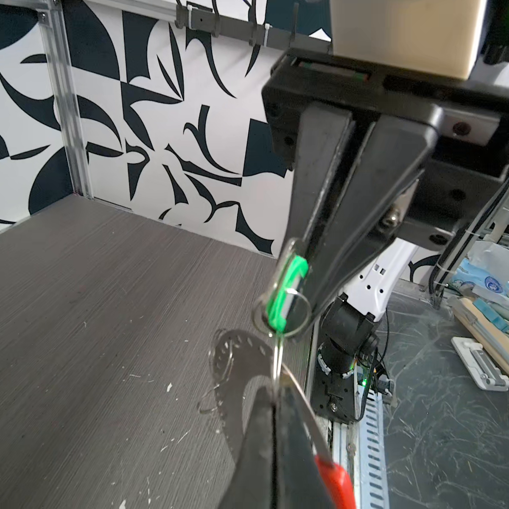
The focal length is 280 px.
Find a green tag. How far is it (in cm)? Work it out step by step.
Location: (278, 308)
Endpoints: (271, 327), (299, 256)
Span in pixels = √((299 − 271)² + (327 − 256)²) = 76 px
Actual span ≈ 2.1 cm
Depth = focal length × actual span ÷ span in pixels = 280 × 2.1 ÷ 76 = 7.7 cm
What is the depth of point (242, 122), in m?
0.661
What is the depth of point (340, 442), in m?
0.426
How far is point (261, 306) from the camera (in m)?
0.083
